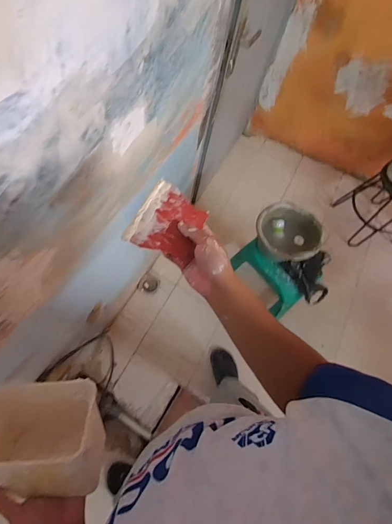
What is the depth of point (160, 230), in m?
0.495
